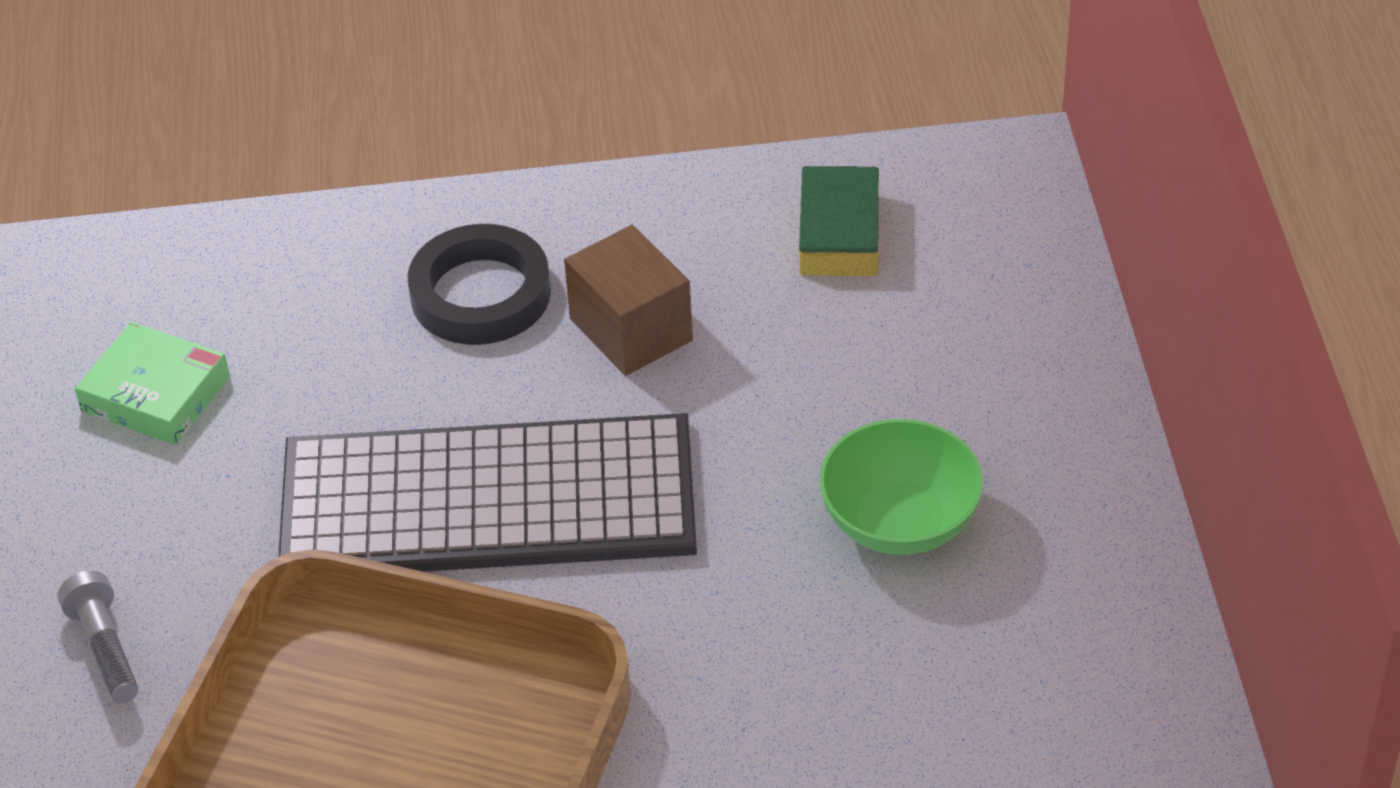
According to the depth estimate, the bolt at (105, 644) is 2.00 meters from the camera.
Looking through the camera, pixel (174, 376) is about 2.18 meters away.
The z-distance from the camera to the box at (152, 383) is 2.17 meters.
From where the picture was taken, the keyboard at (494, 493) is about 2.10 meters away.
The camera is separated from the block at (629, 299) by 2.16 meters.
